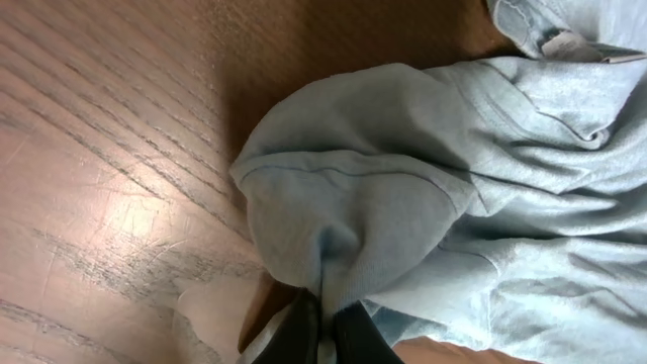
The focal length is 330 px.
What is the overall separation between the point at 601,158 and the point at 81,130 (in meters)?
0.231

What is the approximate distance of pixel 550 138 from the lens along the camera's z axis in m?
0.161

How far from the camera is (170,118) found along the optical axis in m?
0.130

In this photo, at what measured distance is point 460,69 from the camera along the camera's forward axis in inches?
5.61

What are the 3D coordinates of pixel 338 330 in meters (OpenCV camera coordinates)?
(0.002, 0.030, 0.067)

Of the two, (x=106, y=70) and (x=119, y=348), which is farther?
(x=119, y=348)

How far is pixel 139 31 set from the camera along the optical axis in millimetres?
120

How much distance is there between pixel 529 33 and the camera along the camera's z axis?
146mm

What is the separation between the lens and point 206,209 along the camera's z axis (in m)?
0.144

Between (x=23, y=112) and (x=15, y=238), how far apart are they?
0.050 metres

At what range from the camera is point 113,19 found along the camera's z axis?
11.7 cm

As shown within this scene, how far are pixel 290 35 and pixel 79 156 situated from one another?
0.313 feet

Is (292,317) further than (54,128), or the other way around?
(54,128)

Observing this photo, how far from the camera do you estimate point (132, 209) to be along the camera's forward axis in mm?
136

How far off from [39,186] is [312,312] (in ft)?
0.400

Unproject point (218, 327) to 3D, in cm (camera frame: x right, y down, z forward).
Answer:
(-5.3, 7.1, 16.1)

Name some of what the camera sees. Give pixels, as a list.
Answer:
- blue T-shirt (405, 211)

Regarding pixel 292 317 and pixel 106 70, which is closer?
pixel 292 317
